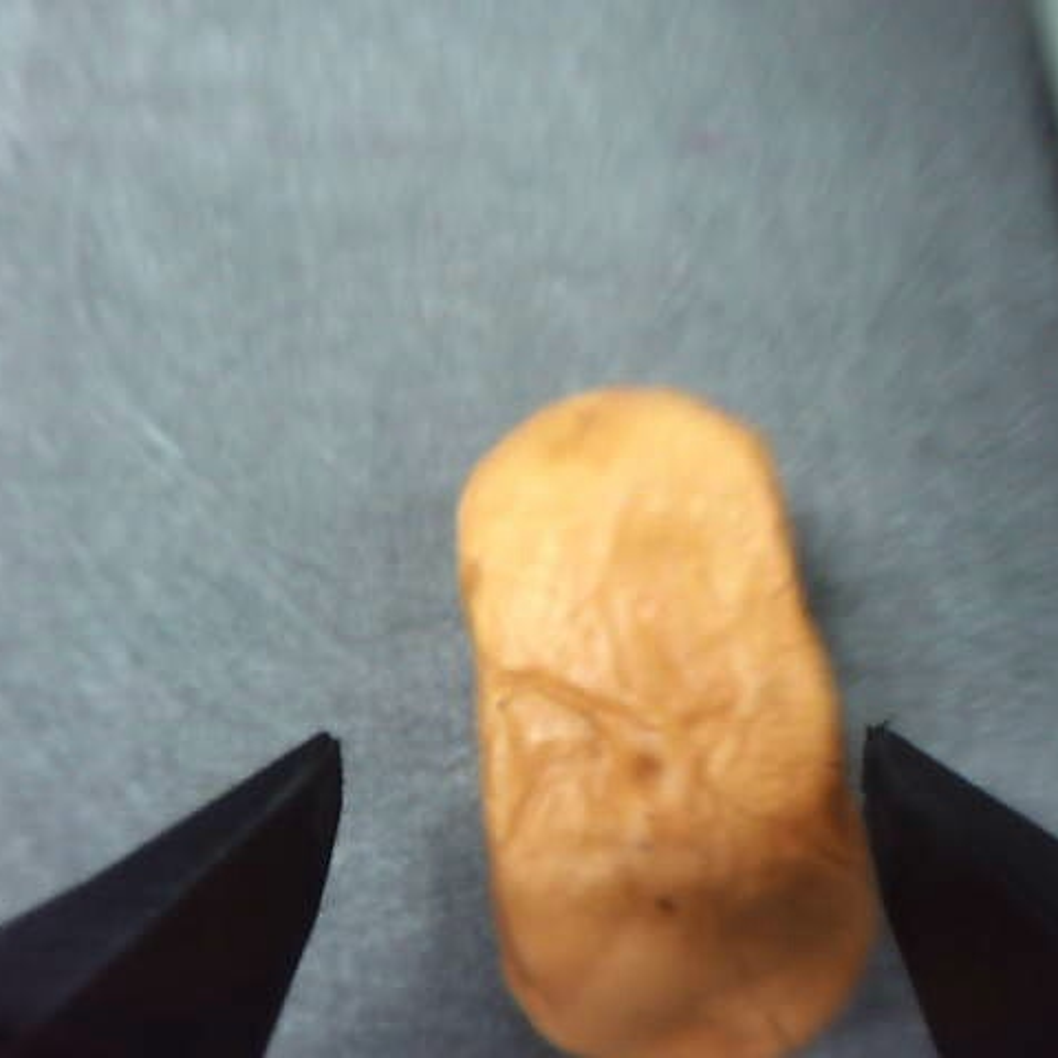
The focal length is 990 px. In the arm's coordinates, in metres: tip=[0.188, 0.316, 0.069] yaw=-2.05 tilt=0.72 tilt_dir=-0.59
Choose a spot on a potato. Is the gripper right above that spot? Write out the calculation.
Potato: pixel (684, 887)
Spot straight below the gripper: (609, 764)
Offset right in the picture ≈ 0.009 m
Offset up in the picture ≈ -0.013 m
Picture right, in the arm's axes = (cos(yaw), sin(yaw)) = (cos(-2.05), sin(-2.05)) = (-0.461, -0.887)
Picture up, in the arm's axes = (-sin(yaw), cos(yaw)) = (0.887, -0.461)
Move = offset right · picture right + offset up · picture up = 0.009 · (-0.461, -0.887) + (-0.013) · (0.887, -0.461) = (-0.016, -0.002) m
Goal = tip + move = (0.188, 0.316) + (-0.016, -0.002) = (0.172, 0.314) m
Distance to move = √((-0.016)² + (-0.002)²) = 0.016 m
Lined up (within 0.02 m)? 0.016 < 0.02, so yes
